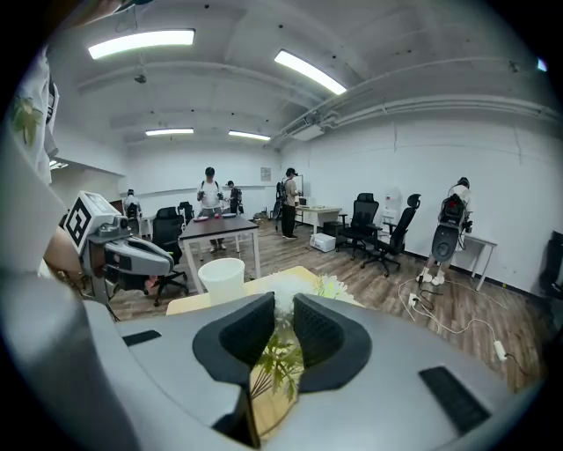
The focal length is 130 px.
<question>Is the surface at column 323, row 135 out past 2.5 metres from the camera? Answer yes or no.</question>
<answer>yes</answer>
<question>From where this photo was taken, how far away is the surface at column 199, row 260? I need it in meters.</question>
<answer>The range from the camera to the surface at column 199, row 260 is 2.29 metres.</answer>
<question>Which is closer to where the photo was taken from, the surface at column 179, row 157 or the surface at column 270, row 203?</question>
<answer>Of the surface at column 179, row 157 and the surface at column 270, row 203, the camera is closer to the surface at column 179, row 157.</answer>
<question>Compute the norm of the vector from the surface at column 270, row 203 to the surface at column 199, row 260. I need it in meters.</question>
<answer>The distance separating the surface at column 270, row 203 and the surface at column 199, row 260 is roughly 4.26 metres.</answer>
<question>Estimate depth: the surface at column 176, row 142. I need it in meters.</question>
<answer>By my estimate, the surface at column 176, row 142 is 3.57 metres from the camera.</answer>
